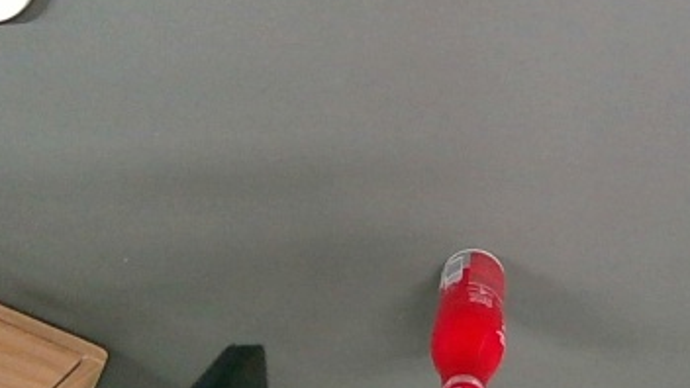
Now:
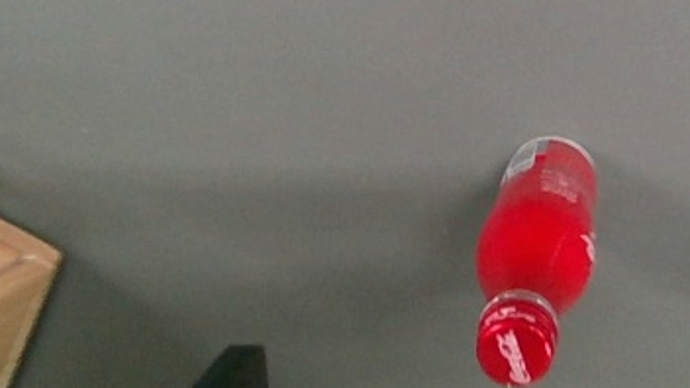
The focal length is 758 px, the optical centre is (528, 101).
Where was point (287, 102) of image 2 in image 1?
[280, 235]
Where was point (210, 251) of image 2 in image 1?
[224, 342]
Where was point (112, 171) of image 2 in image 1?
[148, 290]
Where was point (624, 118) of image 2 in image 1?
[518, 235]
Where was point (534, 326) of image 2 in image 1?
out of view
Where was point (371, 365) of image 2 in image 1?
out of view
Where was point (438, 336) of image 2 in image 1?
out of view
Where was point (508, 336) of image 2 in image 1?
out of view
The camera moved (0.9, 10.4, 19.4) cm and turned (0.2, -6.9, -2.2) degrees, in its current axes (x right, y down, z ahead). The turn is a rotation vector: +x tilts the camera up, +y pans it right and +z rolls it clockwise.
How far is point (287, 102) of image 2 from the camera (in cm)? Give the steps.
Same point in image 1: (280, 235)
Lens distortion: small
With the camera's turn undone = (280, 235) rotated by (-0.2, 6.9, 2.2) degrees = (373, 226)
Disparity in y = 226 - 102 = 124 px
Pixels from centre = 226 - 101 = 125 px
Depth = (focal length * move down - pixels from centre * move ahead) / disparity = (758 * 10.4 - 125 * 19.4) / 124 = (7883.2 - 2425) / 124 = 5458.2 / 124 = 44.0 cm
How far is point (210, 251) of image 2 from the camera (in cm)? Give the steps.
Same point in image 1: (224, 342)
Lens distortion: small
With the camera's turn undone = (224, 342) rotated by (-0.2, 6.9, 2.2) degrees = (317, 326)
Disparity in x = 317 - 210 = 107 px
Pixels from centre = 317 - 528 = -211 px
Depth = (focal length * move right - pixels from centre * move ahead) / disparity = (758 * 0.9 - (-211) * 19.4) / 107 = (682.2 - (-4093.4)) / 107 = 4775.6 / 107 = 44.6 cm
